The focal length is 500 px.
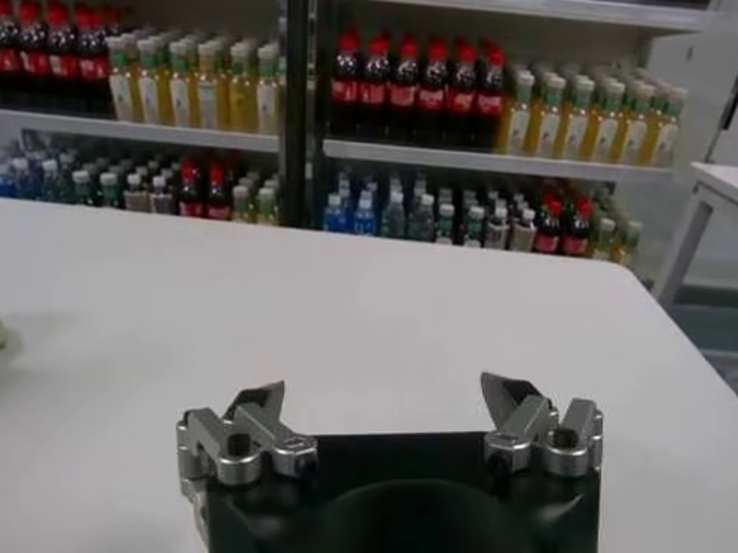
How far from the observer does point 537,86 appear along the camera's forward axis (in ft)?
3.976

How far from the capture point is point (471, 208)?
1.310 metres

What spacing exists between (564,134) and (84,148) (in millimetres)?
1377

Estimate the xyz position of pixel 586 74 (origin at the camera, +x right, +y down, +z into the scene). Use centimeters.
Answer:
(56.4, -52.3, 128.3)

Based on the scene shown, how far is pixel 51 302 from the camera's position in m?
0.420

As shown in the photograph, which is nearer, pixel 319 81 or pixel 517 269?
pixel 517 269

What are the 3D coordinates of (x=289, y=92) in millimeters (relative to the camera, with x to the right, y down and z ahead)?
(-177, -408, 1109)

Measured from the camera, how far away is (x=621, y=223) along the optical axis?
1.319 metres

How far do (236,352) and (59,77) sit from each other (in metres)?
1.195

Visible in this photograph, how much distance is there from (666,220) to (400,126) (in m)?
0.750

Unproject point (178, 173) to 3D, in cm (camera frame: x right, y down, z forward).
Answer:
(-53.2, -28.7, 139.4)

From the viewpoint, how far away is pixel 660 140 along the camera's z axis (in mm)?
1205

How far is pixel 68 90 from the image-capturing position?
124.3cm

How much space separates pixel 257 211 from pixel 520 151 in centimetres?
70.5

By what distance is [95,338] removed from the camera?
0.384 meters

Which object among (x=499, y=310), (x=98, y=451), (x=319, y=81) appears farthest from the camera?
(x=319, y=81)

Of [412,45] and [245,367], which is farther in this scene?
[412,45]

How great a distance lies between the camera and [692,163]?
3.805ft

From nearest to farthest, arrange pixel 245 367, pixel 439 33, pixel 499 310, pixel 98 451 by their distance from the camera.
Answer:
pixel 98 451 < pixel 245 367 < pixel 499 310 < pixel 439 33

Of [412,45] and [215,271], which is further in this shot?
[412,45]

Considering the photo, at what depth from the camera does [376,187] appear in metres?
1.423

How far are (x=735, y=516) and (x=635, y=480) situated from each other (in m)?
0.056

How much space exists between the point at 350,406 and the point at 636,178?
45.57 inches
